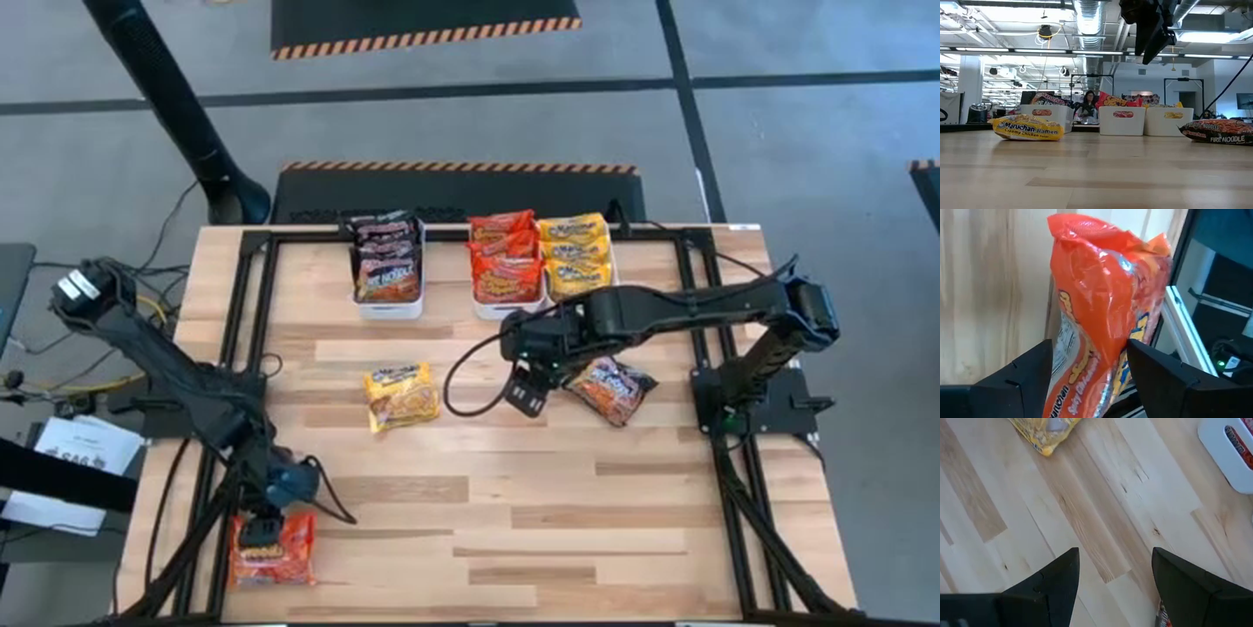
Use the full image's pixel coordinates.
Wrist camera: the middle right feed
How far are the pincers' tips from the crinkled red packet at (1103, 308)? approx. 3.6 cm
